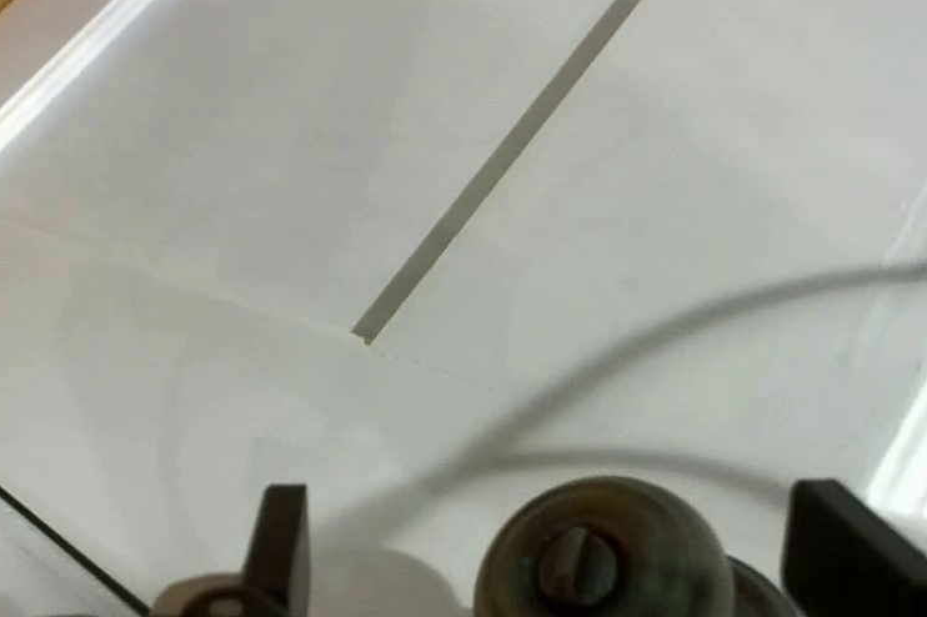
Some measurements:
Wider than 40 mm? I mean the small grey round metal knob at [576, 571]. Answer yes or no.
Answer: No
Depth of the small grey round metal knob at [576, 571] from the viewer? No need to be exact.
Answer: Approx. 7 in
